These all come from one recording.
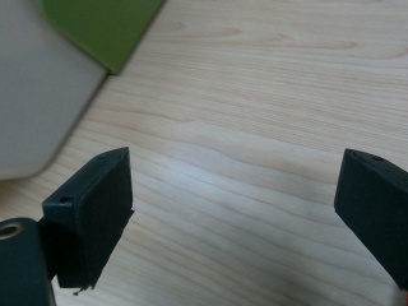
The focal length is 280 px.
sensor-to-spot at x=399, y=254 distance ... 7.1 centimetres
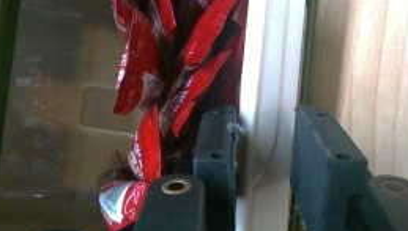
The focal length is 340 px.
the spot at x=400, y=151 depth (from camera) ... 11.9 centimetres
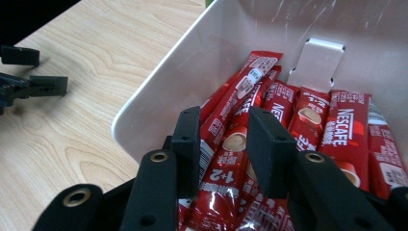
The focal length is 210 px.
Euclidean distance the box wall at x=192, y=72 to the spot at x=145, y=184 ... 8.9 centimetres
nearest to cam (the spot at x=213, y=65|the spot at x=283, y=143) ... The spot at x=283, y=143
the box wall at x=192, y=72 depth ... 13.2 centimetres
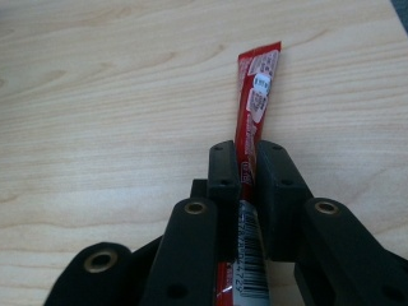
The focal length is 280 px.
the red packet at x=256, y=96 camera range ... 13.0 centimetres
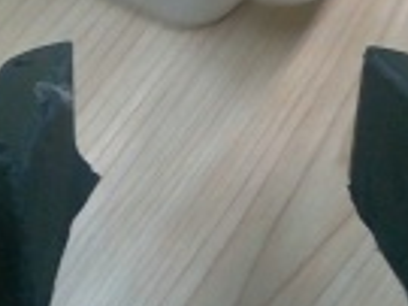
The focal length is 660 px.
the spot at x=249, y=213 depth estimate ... 17.1 centimetres
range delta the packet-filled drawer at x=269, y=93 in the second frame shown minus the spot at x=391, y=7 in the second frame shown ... -3.5 centimetres
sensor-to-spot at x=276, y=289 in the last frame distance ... 16.2 centimetres
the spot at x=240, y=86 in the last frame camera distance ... 18.6 centimetres
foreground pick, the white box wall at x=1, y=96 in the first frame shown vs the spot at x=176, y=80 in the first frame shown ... The white box wall at x=1, y=96 in the first frame shown
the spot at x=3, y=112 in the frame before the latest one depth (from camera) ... 19.9 centimetres
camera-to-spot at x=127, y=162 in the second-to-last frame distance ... 15.4 centimetres
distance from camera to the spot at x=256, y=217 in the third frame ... 8.6 centimetres
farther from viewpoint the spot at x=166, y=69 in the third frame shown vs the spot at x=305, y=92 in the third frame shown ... The spot at x=305, y=92 in the third frame shown
